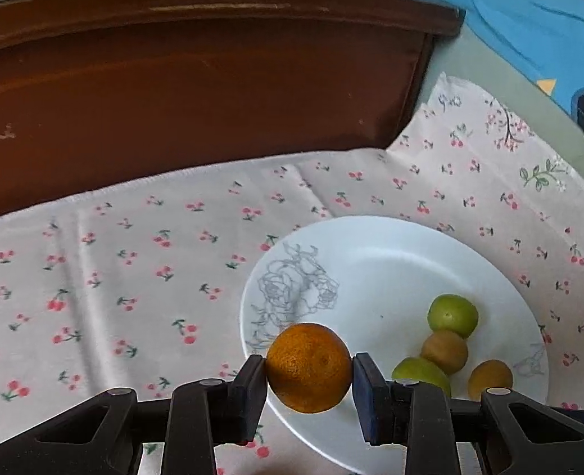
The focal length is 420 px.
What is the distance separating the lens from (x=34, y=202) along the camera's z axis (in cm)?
30.1

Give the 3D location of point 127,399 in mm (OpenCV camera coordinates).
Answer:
(-42, 40, 94)

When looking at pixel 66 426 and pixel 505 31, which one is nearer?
pixel 66 426

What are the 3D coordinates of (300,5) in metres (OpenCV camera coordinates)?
(0.004, -0.174, 0.282)

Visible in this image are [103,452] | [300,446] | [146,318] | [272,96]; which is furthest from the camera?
[272,96]

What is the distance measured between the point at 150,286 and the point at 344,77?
0.25 meters

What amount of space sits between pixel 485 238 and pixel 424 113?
5.66 inches

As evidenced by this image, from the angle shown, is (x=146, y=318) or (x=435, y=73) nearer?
(x=146, y=318)

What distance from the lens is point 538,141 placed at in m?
0.30

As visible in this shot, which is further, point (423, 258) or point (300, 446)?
point (423, 258)

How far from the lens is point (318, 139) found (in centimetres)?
40.2

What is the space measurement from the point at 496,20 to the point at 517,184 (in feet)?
0.51

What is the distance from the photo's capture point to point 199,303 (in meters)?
0.26

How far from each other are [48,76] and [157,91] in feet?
0.28

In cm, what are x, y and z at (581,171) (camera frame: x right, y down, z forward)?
(23.0, -5.7, 27.5)

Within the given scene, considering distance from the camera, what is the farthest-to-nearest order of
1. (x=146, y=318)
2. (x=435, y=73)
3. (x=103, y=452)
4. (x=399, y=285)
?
(x=435, y=73) → (x=399, y=285) → (x=146, y=318) → (x=103, y=452)

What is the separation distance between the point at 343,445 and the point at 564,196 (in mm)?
263

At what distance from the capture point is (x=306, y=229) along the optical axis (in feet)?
1.00

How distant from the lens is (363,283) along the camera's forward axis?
0.29m

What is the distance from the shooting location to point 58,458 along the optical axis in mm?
63

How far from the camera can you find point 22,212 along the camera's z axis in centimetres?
28.8

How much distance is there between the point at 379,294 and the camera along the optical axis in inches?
11.15

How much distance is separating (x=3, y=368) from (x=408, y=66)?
42.5 cm
